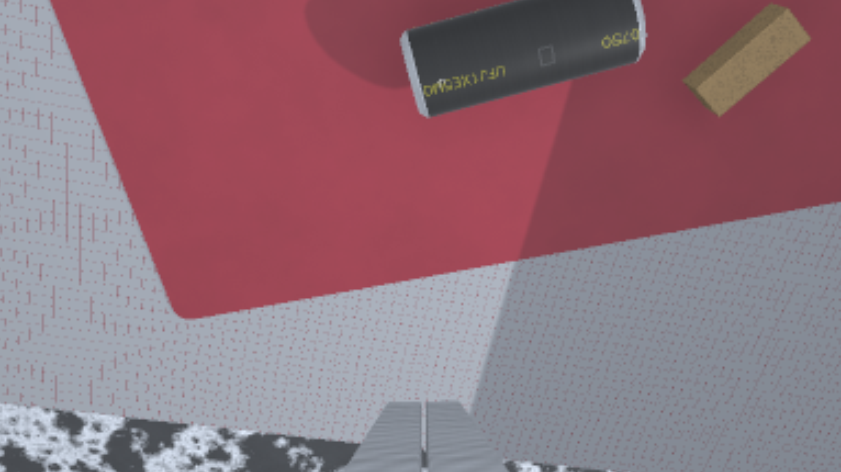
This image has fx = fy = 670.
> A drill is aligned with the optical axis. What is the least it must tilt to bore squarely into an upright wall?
61°
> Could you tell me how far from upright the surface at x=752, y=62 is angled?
89°
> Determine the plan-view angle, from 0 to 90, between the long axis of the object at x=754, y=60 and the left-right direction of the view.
45°
